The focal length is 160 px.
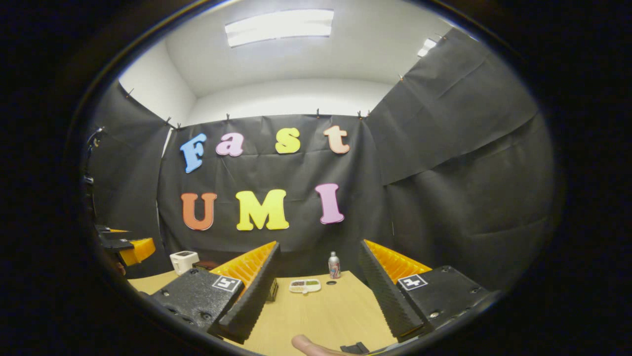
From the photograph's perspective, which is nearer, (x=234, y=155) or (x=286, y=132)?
(x=234, y=155)

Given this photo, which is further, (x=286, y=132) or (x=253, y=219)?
(x=286, y=132)

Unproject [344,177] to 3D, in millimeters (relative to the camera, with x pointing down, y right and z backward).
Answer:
(-27, 213, -1176)

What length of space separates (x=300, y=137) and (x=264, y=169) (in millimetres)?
417

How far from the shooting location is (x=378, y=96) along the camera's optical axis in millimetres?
2018

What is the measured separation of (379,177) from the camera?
1.198 meters

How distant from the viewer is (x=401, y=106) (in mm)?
850

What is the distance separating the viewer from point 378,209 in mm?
1122

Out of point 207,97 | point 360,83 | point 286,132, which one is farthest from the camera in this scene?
point 360,83

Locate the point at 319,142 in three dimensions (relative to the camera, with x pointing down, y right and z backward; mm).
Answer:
(-348, 27, -1247)

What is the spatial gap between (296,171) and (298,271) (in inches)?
32.15

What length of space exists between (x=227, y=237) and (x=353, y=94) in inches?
94.44

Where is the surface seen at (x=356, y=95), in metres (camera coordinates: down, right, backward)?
(-1.398, 0.588, -1.935)

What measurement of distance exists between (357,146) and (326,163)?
329 mm

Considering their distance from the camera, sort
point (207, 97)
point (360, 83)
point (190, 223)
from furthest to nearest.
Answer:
point (360, 83) → point (207, 97) → point (190, 223)

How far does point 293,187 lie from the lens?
112.0 cm

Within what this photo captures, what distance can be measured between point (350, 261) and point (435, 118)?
1175 millimetres

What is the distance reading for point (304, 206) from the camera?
1.083m

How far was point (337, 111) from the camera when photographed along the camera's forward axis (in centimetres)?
139.7

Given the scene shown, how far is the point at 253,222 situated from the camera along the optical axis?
3.245ft

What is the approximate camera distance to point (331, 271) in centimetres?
78.3

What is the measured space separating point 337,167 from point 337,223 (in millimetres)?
473

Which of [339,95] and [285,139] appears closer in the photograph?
[285,139]
